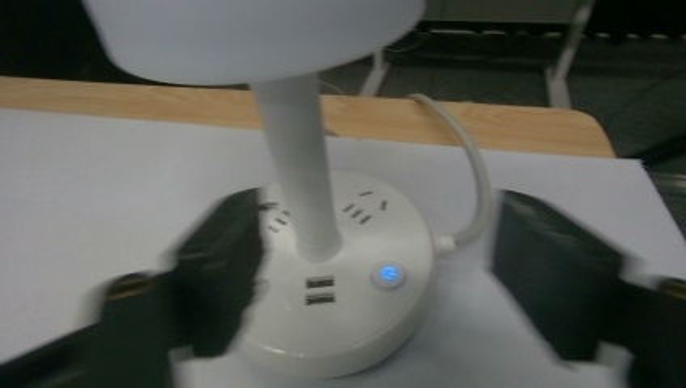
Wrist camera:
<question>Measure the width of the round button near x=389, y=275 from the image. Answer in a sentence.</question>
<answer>The round button near x=389, y=275 has a width of 1.5 cm.</answer>
